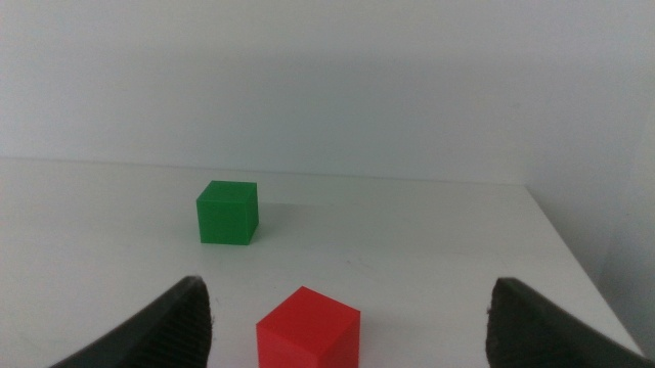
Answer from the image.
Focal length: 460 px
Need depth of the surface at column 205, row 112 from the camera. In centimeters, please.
Approximately 64.4 centimeters

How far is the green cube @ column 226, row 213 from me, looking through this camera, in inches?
Approximately 18.3 inches

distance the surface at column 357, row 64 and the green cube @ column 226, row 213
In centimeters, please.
Approximately 26.8 centimeters

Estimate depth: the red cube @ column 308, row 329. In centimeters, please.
Approximately 28.3 centimeters

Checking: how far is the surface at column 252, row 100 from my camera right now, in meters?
Approximately 0.630 meters

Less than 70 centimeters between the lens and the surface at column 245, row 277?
Yes

